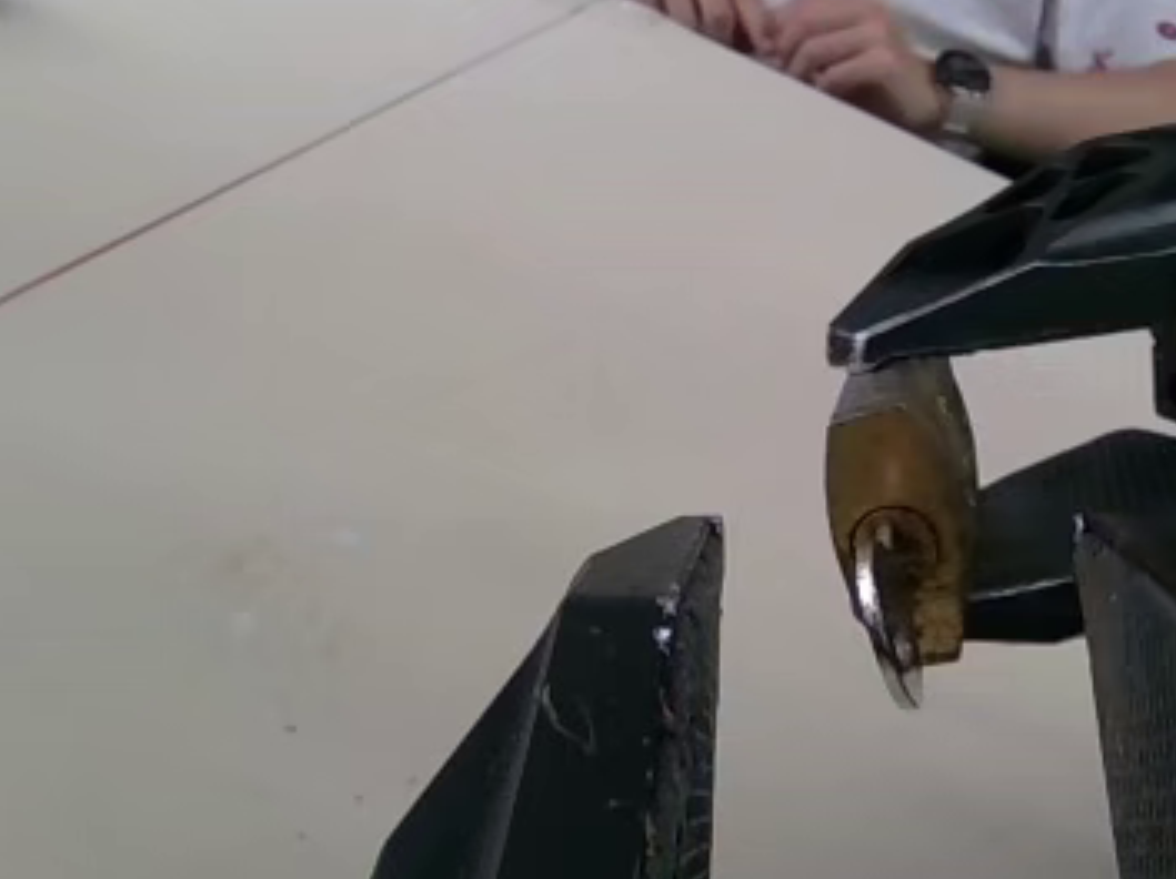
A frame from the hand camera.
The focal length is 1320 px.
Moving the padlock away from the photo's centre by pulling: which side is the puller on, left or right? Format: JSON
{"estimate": "right"}
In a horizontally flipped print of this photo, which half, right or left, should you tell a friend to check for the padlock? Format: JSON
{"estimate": "left"}
